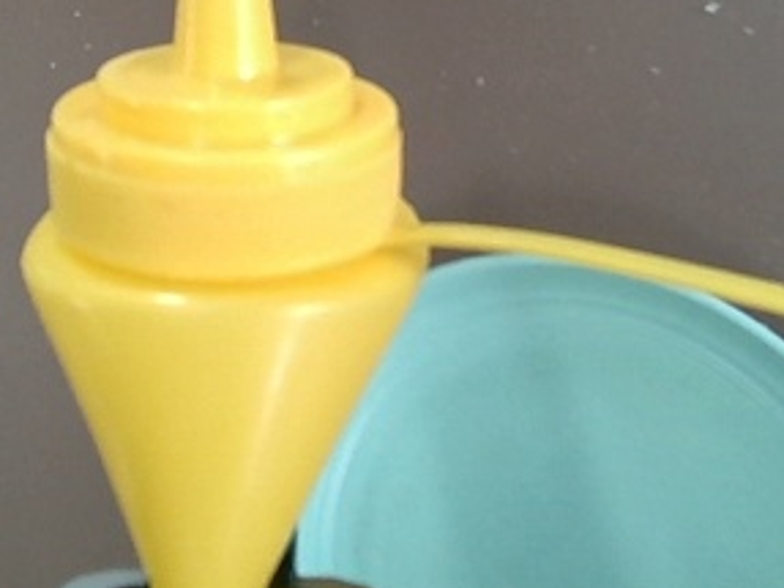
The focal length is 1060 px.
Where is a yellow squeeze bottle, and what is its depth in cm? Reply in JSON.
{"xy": [217, 272], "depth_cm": 10.3}
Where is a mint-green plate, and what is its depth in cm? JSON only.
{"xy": [588, 460], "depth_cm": 30.0}
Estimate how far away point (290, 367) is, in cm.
10.5
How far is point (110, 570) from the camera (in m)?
0.383
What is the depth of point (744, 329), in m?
0.264
